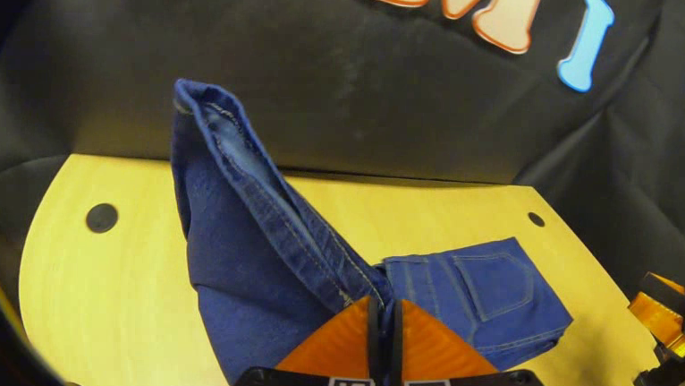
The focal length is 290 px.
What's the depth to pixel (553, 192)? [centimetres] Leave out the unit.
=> 75.9
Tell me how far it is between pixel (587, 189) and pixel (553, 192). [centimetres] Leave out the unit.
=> 12.4
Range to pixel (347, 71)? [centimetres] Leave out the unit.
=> 33.8
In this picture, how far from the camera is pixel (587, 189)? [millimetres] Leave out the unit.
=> 674
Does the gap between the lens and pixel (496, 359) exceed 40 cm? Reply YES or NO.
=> NO
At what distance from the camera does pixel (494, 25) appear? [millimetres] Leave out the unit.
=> 315
